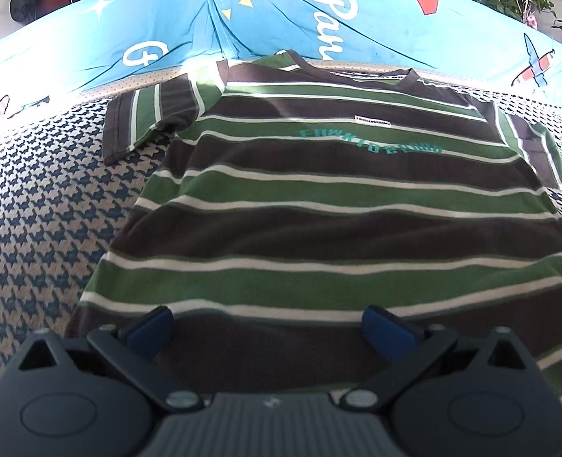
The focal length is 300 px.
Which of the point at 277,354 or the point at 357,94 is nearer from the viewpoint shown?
the point at 277,354

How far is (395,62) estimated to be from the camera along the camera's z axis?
42.1 centimetres

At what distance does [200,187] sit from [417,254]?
0.513 feet

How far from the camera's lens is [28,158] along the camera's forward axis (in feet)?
0.907

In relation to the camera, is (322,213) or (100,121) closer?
(322,213)

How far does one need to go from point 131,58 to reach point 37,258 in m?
0.353

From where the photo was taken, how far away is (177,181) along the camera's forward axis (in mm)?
223

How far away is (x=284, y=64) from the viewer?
1.194ft

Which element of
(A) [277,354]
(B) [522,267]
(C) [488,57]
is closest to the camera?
(A) [277,354]

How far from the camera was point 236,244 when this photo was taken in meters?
0.186

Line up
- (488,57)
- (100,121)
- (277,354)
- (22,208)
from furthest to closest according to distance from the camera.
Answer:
(488,57) > (100,121) > (22,208) > (277,354)

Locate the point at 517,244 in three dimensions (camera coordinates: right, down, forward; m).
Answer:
(0.185, 0.010, 0.183)

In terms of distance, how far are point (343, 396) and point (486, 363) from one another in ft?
0.141

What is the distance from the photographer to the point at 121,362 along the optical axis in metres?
0.071

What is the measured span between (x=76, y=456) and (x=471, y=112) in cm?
45.4

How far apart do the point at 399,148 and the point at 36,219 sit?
34.5 cm

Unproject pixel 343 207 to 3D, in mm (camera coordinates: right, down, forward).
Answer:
(43, -15, 209)

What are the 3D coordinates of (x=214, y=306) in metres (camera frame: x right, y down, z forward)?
(-0.035, 0.042, 0.155)

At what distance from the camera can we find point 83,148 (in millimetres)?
278

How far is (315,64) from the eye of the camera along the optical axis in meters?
0.392

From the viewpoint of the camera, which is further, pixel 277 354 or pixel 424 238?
pixel 424 238

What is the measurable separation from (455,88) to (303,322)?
47.1 cm

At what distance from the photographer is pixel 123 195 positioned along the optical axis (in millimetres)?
229
